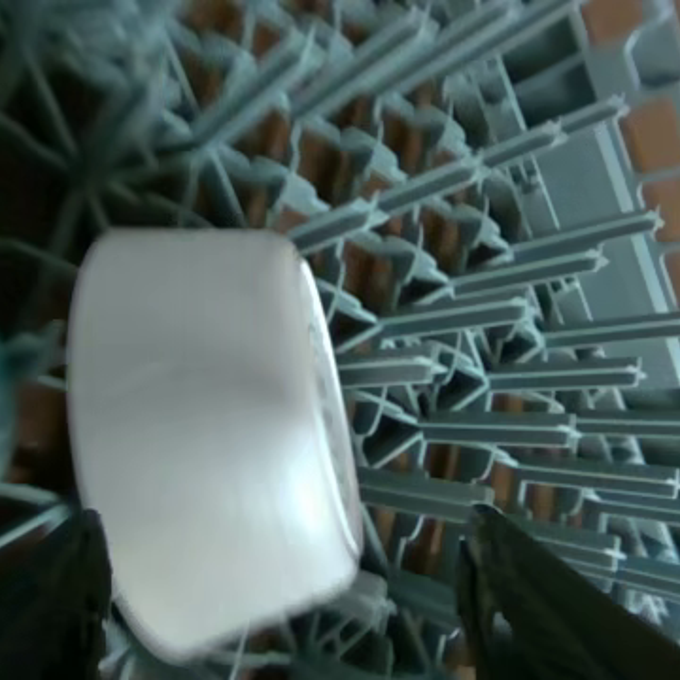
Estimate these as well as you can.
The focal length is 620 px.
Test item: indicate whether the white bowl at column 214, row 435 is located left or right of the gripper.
Left.
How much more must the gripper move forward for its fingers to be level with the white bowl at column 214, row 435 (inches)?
1.4 in.
